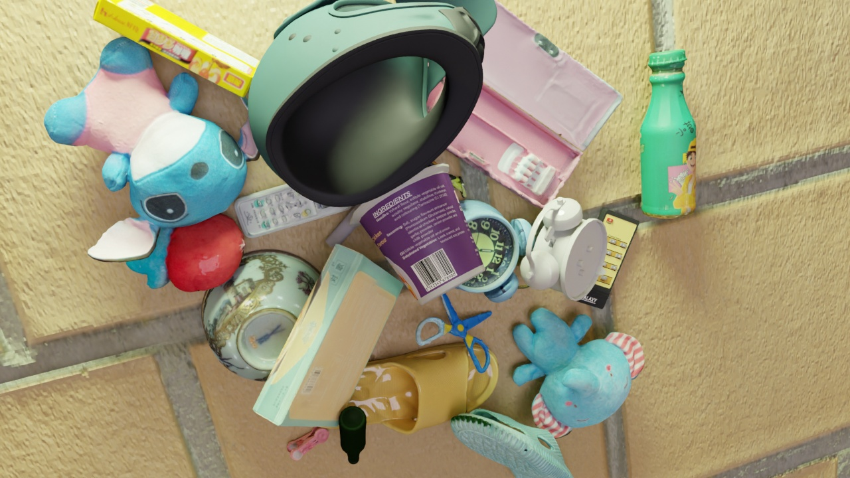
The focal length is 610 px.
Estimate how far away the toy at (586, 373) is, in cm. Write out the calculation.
Opposite edges: (513, 372), (640, 371)
Actual size: about 17.2 cm
Apparent size = sqrt((640 - 513)^2 + (372 - 371)^2) = 127 px
Distance from the camera = focal length * actual size / apparent size = 610 * 17.2 / 127 = 82.6 cm
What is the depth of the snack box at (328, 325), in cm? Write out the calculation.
Opposite edges: (364, 254), (278, 426)
Actual size: about 21.7 cm
Apparent size = sqrt((364 - 278)^2 + (426 - 254)^2) = 192 px
Distance from the camera = focal length * actual size / apparent size = 610 * 21.7 / 192 = 68.9 cm
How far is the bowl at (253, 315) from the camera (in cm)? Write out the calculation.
Opposite edges: (289, 252), (230, 370)
Actual size: about 15.4 cm
Apparent size = sqrt((289 - 230)^2 + (370 - 252)^2) = 132 px
Distance from the camera = focal length * actual size / apparent size = 610 * 15.4 / 132 = 71.2 cm
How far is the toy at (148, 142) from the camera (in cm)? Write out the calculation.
Opposite edges: (106, 44), (209, 218)
Actual size: about 20.8 cm
Apparent size = sqrt((209 - 106)^2 + (218 - 44)^2) = 202 px
Distance from the camera = focal length * actual size / apparent size = 610 * 20.8 / 202 = 62.8 cm
